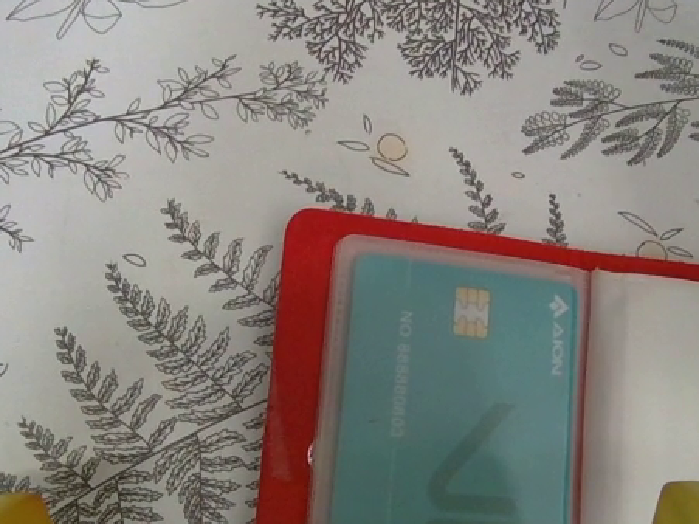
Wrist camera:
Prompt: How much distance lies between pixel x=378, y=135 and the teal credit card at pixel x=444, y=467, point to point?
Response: 0.081 m

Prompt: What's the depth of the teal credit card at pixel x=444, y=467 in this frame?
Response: 0.127 m

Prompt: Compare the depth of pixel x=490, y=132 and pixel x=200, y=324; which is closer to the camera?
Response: pixel x=200, y=324

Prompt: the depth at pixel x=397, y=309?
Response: 0.133 m

